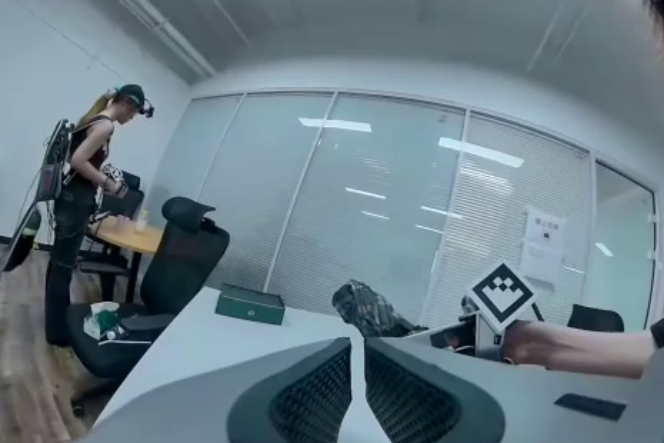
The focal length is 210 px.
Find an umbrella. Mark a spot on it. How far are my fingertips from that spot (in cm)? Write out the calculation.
Where the fingertips would meet: at (371, 334), depth ≈ 11.0 cm
Umbrella: at (369, 306), depth ≈ 30.0 cm
Ahead = object depth - fingertip depth = 30.0 - 11.0 = 19.0 cm
Right of the fingertips ≈ 1.0 cm
Down from the fingertips ≈ 4.9 cm
Total distance = sqrt(ahead^2 + right^2 + down^2) = sqrt(19.0^2 + 1.0^2 + 4.9^2) = 19.6 cm
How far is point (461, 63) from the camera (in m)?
1.476
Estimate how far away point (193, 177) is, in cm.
180.9
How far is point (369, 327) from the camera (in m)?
0.281
